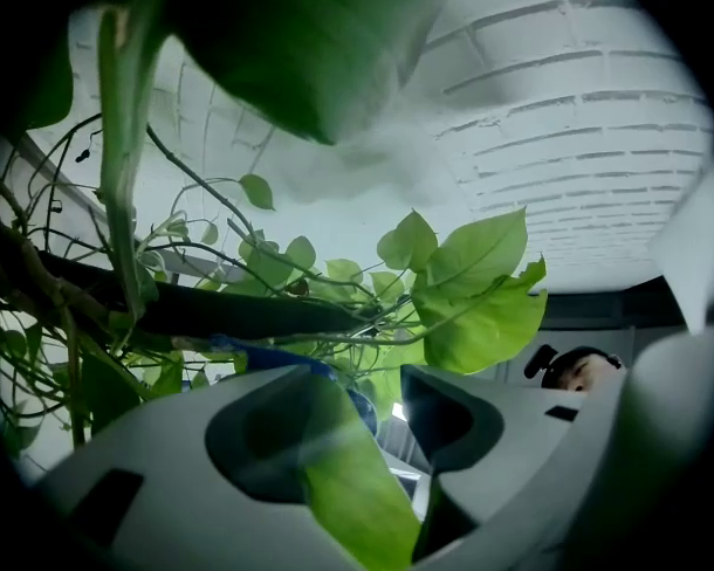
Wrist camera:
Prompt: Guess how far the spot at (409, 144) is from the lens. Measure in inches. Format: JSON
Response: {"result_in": 10.1}

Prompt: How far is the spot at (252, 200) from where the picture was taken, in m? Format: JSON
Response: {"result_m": 0.340}

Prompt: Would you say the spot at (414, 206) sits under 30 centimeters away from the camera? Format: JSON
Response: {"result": false}

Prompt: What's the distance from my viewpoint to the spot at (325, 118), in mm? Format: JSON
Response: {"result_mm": 214}

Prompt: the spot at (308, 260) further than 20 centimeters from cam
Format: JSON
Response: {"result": true}

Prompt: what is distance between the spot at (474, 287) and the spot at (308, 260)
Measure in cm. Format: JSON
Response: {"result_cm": 37.8}

